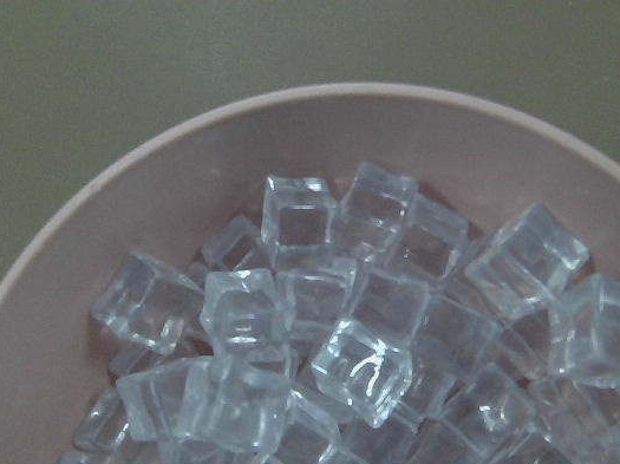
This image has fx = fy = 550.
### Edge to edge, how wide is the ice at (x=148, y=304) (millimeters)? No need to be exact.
25 mm

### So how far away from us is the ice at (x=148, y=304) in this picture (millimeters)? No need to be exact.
165 mm

